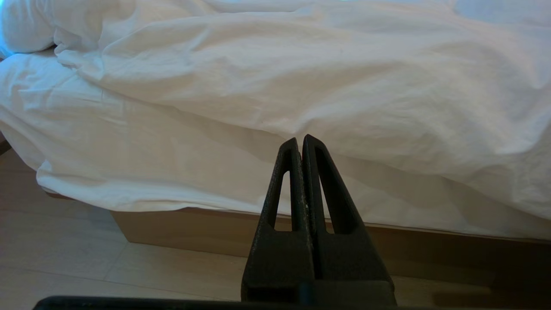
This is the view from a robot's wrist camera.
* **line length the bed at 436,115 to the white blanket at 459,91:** 4 centimeters
